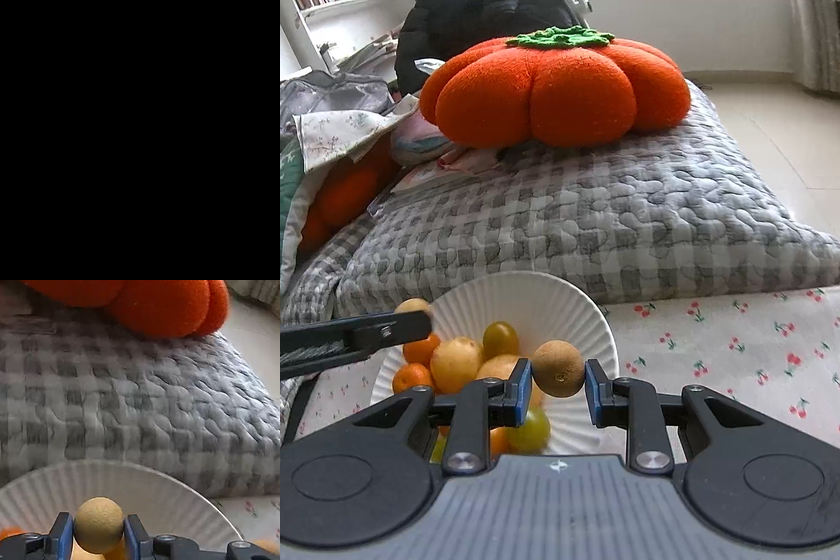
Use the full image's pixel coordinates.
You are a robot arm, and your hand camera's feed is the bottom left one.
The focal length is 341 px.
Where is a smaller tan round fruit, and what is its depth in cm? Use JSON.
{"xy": [97, 531], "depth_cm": 13.8}
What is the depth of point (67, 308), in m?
0.368
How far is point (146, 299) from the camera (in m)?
0.301
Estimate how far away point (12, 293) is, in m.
0.360
